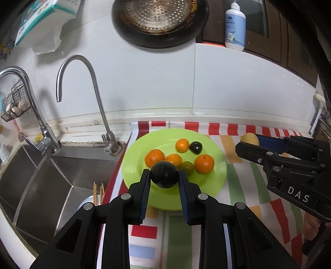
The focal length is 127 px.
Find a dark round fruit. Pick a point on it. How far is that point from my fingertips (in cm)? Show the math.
Where the fingertips would meet: at (163, 173), depth ≈ 13.1 cm
Dark round fruit: at (164, 174), depth ≈ 11.1 cm
Ahead = object depth - fingertip depth = 11.1 - 13.1 = -2.0 cm
Right of the fingertips ≈ 0.1 cm
Down from the fingertips ≈ -0.4 cm
Total distance = sqrt(ahead^2 + right^2 + down^2) = sqrt((-2.0)^2 + 0.1^2 + (-0.4)^2) = 2.0 cm
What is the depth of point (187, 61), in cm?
27.0
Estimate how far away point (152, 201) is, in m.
0.19
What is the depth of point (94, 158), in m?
0.32
